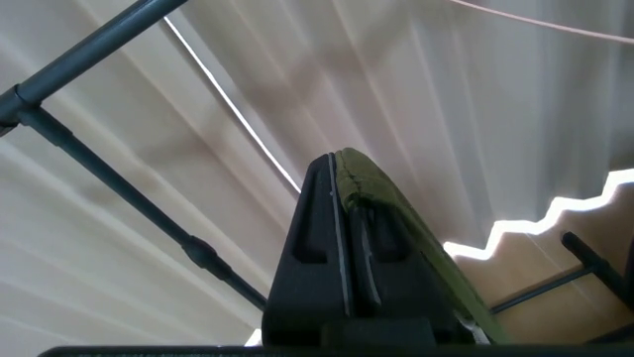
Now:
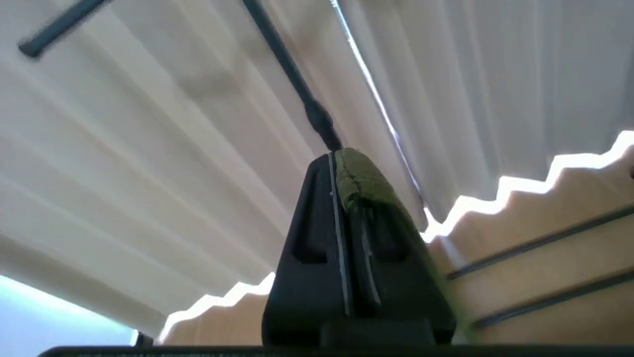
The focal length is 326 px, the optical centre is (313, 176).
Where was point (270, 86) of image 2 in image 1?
[183, 188]
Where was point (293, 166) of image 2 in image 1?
[223, 253]
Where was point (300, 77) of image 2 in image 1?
[170, 220]
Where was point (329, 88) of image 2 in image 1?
[249, 181]
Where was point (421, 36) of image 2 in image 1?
[333, 133]
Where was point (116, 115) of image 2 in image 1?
[23, 219]
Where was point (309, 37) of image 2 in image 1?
[218, 140]
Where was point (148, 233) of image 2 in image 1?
[77, 324]
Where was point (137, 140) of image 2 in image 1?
[50, 240]
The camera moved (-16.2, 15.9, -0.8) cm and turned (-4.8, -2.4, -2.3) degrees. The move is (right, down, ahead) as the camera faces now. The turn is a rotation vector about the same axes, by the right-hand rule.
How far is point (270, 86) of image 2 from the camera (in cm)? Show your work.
In image 1: (183, 188)
Lens distortion: small
With the camera's turn undone = (183, 188) rotated by (4.8, 2.4, 2.3) degrees = (199, 156)
Shift in x = 199 - 270 = -71 px
Pixels from centre = 199 - 313 = -114 px
Depth = (focal length × move right - pixels from centre × move ahead) / shift = (326 × (-16.2) - (-114) × (-0.8)) / (-71) = (-5281.2 - 91.2) / (-71) = -5372.4 / (-71) = 75.7 cm
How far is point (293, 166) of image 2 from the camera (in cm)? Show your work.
In image 1: (223, 253)
Lens distortion: small
With the camera's turn undone = (223, 253) rotated by (4.8, 2.4, 2.3) degrees = (236, 221)
Shift in x = 236 - 293 = -57 px
Pixels from centre = 236 - 313 = -77 px
Depth = (focal length × move right - pixels from centre × move ahead) / shift = (326 × (-16.2) - (-77) × (-0.8)) / (-57) = (-5281.2 - 61.6) / (-57) = -5342.8 / (-57) = 93.7 cm
